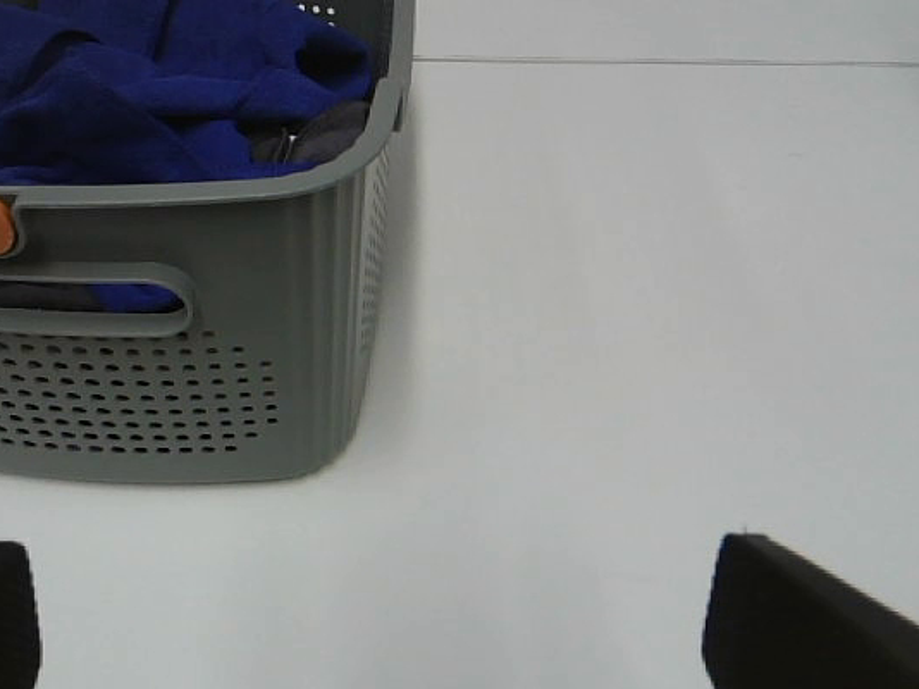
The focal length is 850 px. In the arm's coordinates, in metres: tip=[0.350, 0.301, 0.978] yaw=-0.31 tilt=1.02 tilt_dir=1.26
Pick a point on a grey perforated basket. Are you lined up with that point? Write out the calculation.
Grey perforated basket: pixel (135, 405)
Spot straight below the gripper: below the image
Offset right in the image ≈ -0.097 m
Offset up in the image ≈ 0.164 m
Image right, in the arm's axes = (cos(yaw), sin(yaw)) = (cos(-0.31), sin(-0.31)) = (0.952, -0.305)
Image up, in the arm's axes = (-sin(yaw), cos(yaw)) = (0.305, 0.952)
Move = offset right × image right + offset up × image up = -0.097 × (0.952, -0.305) + 0.164 × (0.305, 0.952) = (-0.042, 0.186) m
New position = tip + move = (0.350, 0.301) + (-0.042, 0.186) = (0.308, 0.487) m
Distance to move = √((-0.042)² + 0.186²) = 0.191 m
Lined up (within 0.02 m)? 0.191 ≥ 0.02, so no
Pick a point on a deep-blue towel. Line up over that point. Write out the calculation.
Deep-blue towel: pixel (117, 95)
Spot straight below the gripper: below the image
Offset right in the image ≈ -0.117 m
Offset up in the image ≈ 0.303 m
Image right, in the arm's axes = (cos(yaw), sin(yaw)) = (cos(-0.31), sin(-0.31)) = (0.952, -0.305)
Image up, in the arm's axes = (-sin(yaw), cos(yaw)) = (0.305, 0.952)
Move = offset right × image right + offset up × image up = -0.117 × (0.952, -0.305) + 0.303 × (0.305, 0.952) = (-0.019, 0.324) m
New position = tip + move = (0.350, 0.301) + (-0.019, 0.324) = (0.331, 0.625) m
Distance to move = √((-0.019)² + 0.324²) = 0.325 m
Already lined up (within 0.02 m)? 0.325 ≥ 0.02, so no
